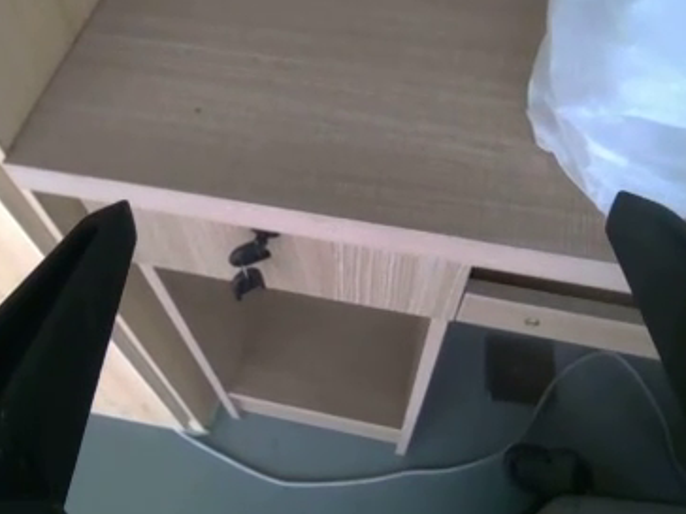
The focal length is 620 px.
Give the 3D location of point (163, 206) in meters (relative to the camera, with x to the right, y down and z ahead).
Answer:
(-0.124, -0.035, 0.415)

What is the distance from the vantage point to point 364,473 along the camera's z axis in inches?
39.90

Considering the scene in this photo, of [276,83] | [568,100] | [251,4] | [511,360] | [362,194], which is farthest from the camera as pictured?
[511,360]

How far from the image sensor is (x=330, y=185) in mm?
401

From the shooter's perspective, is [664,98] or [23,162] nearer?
[664,98]

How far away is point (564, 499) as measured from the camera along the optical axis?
98.4 centimetres

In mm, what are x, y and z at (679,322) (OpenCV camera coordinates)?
(58, 11, 108)

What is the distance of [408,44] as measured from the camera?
469 mm

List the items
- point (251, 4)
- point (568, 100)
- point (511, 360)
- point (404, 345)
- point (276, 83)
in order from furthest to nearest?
1. point (511, 360)
2. point (404, 345)
3. point (251, 4)
4. point (276, 83)
5. point (568, 100)

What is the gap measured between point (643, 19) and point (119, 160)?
32.4cm

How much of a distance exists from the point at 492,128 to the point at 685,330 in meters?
0.339

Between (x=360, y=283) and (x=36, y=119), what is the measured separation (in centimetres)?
27.2

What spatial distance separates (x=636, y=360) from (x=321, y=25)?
89.9cm

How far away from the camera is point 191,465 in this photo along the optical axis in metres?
1.016

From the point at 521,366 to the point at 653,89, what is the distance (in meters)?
0.852

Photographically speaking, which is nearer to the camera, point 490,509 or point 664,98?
point 664,98

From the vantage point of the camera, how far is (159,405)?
0.854 m

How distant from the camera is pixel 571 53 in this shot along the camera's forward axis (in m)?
0.340

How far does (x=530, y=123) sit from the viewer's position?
1.410ft

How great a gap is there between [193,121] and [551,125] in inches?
9.50

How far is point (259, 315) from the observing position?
3.294 ft

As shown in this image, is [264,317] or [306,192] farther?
[264,317]

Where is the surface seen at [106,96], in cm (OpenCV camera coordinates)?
(-17.5, -11.8, 44.0)
